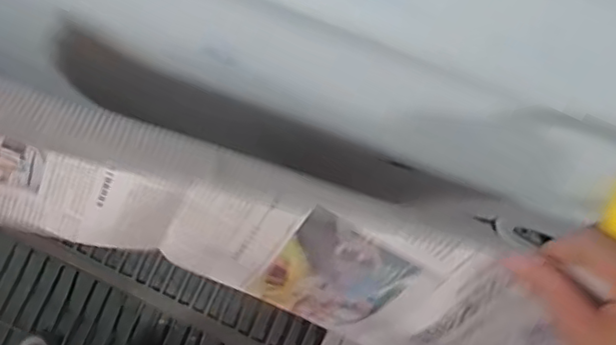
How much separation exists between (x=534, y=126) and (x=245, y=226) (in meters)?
0.255

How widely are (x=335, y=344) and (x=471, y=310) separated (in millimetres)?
1065

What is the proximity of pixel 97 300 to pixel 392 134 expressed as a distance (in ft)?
3.533

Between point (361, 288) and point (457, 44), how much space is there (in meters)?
0.245

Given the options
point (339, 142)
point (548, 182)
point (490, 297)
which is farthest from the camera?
point (339, 142)

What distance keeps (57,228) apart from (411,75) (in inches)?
13.51

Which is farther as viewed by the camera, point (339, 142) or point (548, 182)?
point (339, 142)

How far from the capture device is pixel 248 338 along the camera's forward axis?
1.466 metres

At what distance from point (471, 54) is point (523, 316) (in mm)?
234

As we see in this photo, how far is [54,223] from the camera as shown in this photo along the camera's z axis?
443 millimetres

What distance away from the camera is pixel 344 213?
0.415 m

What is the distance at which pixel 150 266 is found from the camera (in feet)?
4.773

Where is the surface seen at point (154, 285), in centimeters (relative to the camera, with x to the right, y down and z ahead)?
(-37.4, 27.3, 144.6)

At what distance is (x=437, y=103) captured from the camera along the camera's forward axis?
0.583 m

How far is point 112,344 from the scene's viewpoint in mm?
1418

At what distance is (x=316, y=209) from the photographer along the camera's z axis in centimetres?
41.9

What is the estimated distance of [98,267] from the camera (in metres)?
1.443

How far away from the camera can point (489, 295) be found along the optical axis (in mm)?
432

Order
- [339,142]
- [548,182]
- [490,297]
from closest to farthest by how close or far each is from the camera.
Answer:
[490,297], [548,182], [339,142]

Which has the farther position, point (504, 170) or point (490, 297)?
point (504, 170)

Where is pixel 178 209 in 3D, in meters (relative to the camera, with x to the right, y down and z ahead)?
(-0.098, 0.028, 0.450)

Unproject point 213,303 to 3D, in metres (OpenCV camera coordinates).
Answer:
(-0.235, 0.315, 1.476)
